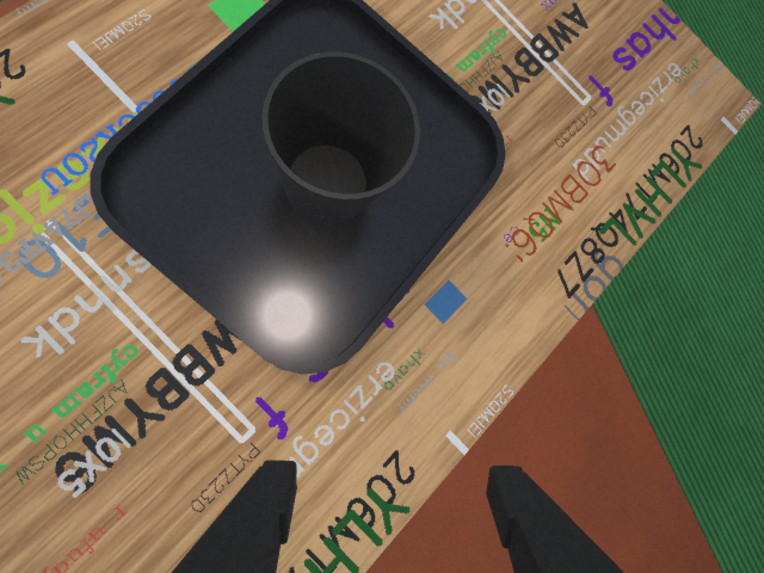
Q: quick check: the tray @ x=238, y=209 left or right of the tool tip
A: Left
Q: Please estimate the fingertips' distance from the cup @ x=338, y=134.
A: About 27.5cm
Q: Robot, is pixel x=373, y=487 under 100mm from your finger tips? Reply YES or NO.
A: NO
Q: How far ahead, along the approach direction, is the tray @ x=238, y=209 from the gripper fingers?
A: About 24.5cm
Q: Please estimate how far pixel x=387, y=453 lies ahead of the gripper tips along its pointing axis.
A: About 17.9cm
